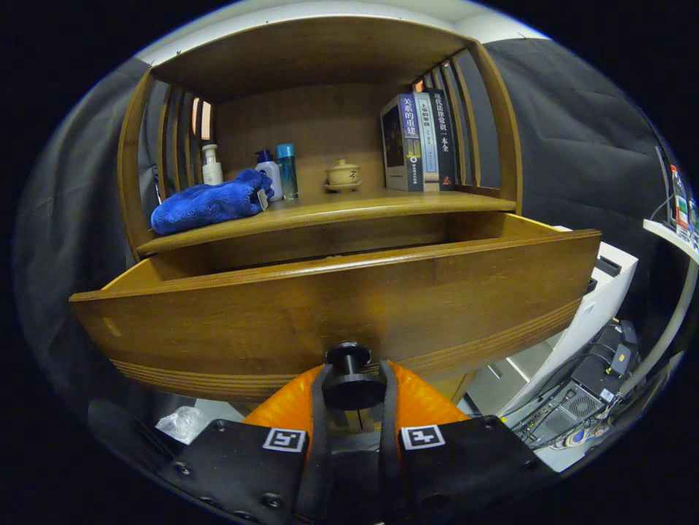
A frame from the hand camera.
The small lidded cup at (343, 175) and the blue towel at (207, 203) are 12.6 in apart.
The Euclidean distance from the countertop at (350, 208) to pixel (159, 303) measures 9.1 in.
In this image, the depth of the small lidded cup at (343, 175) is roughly 19.9 in.
